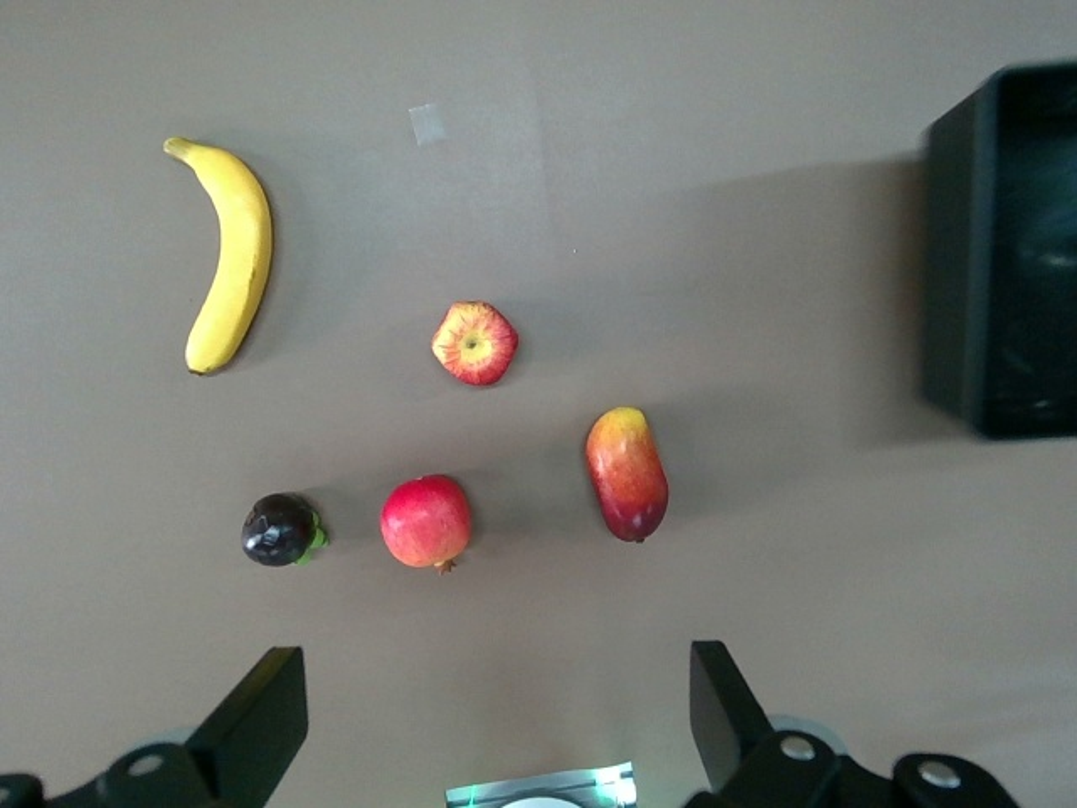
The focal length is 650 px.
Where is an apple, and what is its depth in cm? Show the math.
Pixel: (475, 340)
Opposite edges: (441, 322), (509, 363)
Size in pixels = sqrt((509 - 441)**2 + (363 - 322)**2) = 79 px
Real size ~ 6.3 cm
Depth = focal length * real size / size in pixels = 650 * 6.3 / 79 = 51.8 cm
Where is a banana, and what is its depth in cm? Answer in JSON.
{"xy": [233, 255], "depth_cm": 52.5}
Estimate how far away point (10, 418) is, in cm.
57.6
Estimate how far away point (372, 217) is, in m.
0.554
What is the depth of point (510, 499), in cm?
61.3
